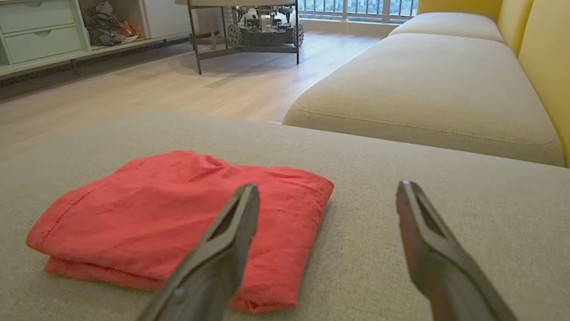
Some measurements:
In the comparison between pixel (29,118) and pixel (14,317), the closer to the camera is pixel (14,317).
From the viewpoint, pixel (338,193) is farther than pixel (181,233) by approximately 0.09 meters.
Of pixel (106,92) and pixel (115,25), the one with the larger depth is pixel (115,25).
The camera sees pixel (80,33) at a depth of 2.17 meters.
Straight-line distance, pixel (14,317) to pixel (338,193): 0.28 meters.
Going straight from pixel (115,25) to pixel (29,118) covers 1.14 meters.
